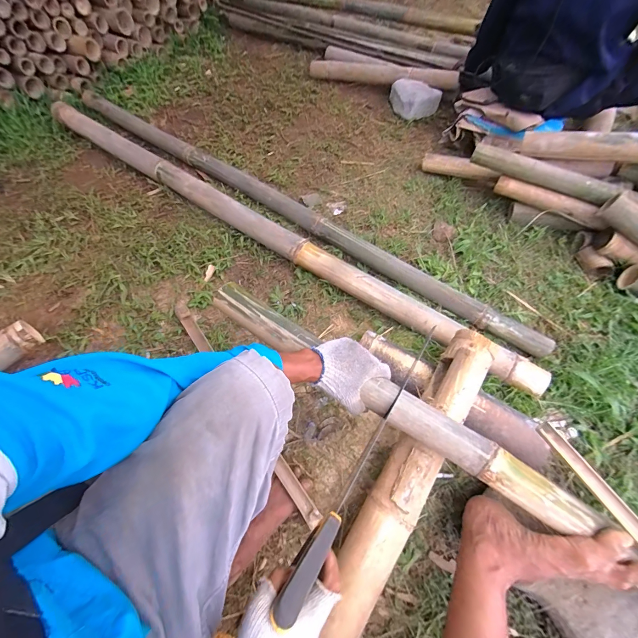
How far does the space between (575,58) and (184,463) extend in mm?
1407

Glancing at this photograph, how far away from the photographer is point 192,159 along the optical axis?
3.869 feet

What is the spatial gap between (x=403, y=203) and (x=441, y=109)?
0.67 m

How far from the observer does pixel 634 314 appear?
867 millimetres

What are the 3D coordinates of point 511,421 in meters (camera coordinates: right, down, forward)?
(0.403, 0.214, 0.673)

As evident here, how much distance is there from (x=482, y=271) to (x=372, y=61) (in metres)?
1.24

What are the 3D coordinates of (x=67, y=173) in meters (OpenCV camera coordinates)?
(-0.930, -0.537, 1.186)

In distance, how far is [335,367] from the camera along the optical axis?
539 mm

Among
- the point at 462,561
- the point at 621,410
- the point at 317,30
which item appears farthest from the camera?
the point at 317,30

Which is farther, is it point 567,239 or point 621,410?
point 567,239

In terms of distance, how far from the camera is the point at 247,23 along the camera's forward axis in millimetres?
1767

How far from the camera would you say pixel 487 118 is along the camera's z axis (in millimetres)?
1143

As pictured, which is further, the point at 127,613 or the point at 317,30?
the point at 317,30

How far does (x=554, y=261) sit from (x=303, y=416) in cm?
89.3

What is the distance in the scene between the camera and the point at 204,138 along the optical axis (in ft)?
4.26

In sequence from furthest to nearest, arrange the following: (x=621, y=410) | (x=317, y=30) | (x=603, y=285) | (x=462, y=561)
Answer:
(x=317, y=30), (x=603, y=285), (x=621, y=410), (x=462, y=561)

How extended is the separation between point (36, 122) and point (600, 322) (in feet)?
6.94

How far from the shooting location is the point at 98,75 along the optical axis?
149.6 cm

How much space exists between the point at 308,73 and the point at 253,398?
1.80m

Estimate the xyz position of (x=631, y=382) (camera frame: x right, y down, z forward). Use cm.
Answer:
(74.7, 15.1, 76.7)

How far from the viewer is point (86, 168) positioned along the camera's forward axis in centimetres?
120.1

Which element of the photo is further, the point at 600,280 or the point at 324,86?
the point at 324,86

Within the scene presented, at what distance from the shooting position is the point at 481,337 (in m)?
0.67
